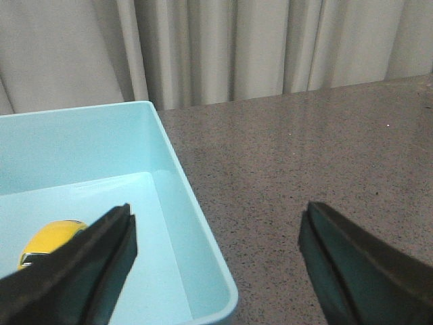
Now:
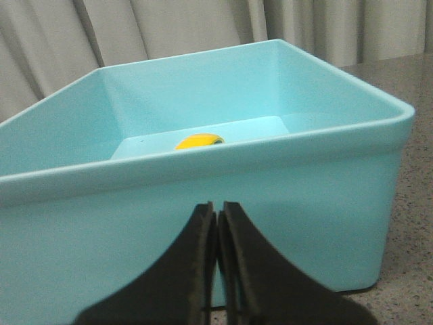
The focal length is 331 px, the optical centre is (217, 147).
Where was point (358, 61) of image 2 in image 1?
[229, 99]
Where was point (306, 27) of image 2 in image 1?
[182, 63]
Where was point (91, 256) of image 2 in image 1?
out of view
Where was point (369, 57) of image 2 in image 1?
[239, 93]
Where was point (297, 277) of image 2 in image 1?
on the gripper
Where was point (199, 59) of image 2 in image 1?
[62, 117]
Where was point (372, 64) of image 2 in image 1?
[240, 104]
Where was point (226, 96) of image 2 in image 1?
[94, 153]
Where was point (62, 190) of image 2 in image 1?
out of view
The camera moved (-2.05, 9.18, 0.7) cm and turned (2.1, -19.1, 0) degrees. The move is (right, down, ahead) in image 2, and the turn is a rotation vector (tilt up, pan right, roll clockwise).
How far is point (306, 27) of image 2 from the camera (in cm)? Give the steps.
Same point in image 1: (182, 63)
Lens distortion: small
With the camera's turn undone = (182, 63) rotated by (-2.1, 19.1, 0) degrees = (294, 74)
Parallax in y = 74 - 27 = 47 px
Pixels from centre = 74 - 147 = -73 px
Depth = (focal length · move down - pixels from centre · move ahead) / parallax = (331 · 9.18 - (-73) · 0.7) / 47 = (3038.58 - (-51.1)) / 47 = 3089.68 / 47 = 65.7 cm
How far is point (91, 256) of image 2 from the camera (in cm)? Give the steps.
Same point in image 1: out of view, so can't triangulate
Depth ≈ 16.4 cm
